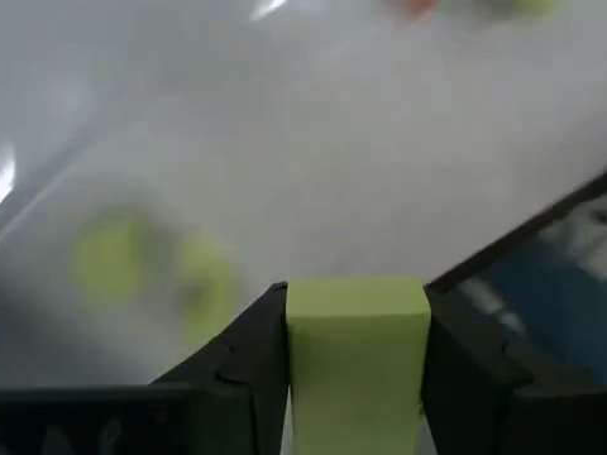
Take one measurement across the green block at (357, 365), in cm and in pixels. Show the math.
True size ≈ 2.8 cm
Edges: (290, 365), (423, 365)
Size in pixels = 423 - 290 = 133 px
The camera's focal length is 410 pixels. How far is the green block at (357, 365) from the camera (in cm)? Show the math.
Depth = focal length · true size / size in pixels = 410 · 2.8 / 133 = 8.6 cm
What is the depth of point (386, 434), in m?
0.092
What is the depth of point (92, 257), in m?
0.239
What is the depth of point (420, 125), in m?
0.259
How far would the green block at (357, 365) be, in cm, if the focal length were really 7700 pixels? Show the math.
Depth = focal length · true size / size in pixels = 7700 · 2.8 / 133 = 162.1 cm
